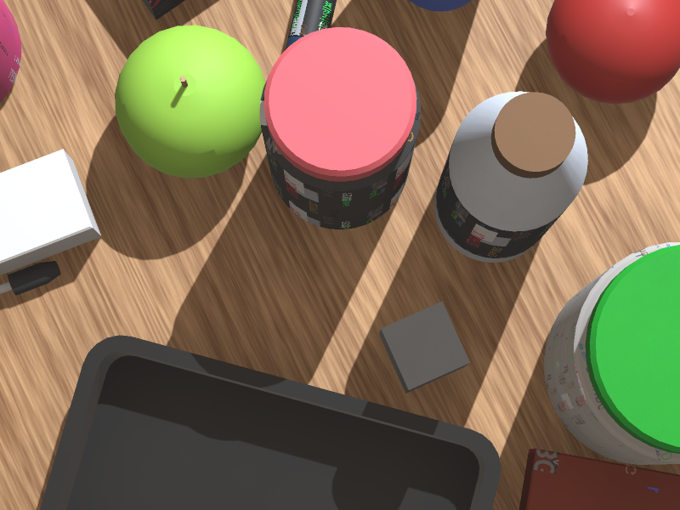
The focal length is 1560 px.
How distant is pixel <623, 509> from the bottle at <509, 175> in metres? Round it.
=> 0.18 m
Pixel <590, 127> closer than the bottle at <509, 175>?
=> no
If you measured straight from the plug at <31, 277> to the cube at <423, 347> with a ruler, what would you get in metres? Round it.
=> 0.18 m
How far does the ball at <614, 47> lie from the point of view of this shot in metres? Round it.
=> 0.68 m
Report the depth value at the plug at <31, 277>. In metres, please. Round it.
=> 0.72 m
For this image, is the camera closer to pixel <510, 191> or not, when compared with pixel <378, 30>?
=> yes
